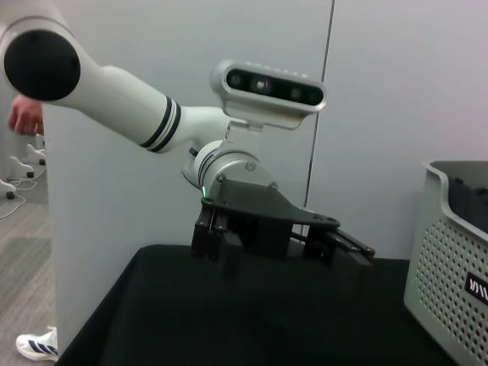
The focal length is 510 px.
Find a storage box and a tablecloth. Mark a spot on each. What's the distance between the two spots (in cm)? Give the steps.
Storage box: at (450, 255), depth ~ 57.1 cm
Tablecloth: at (225, 347), depth ~ 58.2 cm
Difference across the image ~ 26.9 cm
Depth difference = 58.2 - 57.1 = 1.1 cm
Total distance = sqrt(difference across the image**2 + depth difference**2) = sqrt(26.9**2 + 1.1**2) = 26.9 cm
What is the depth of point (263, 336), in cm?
60.9
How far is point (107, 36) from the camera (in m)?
0.725
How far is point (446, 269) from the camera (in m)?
0.581
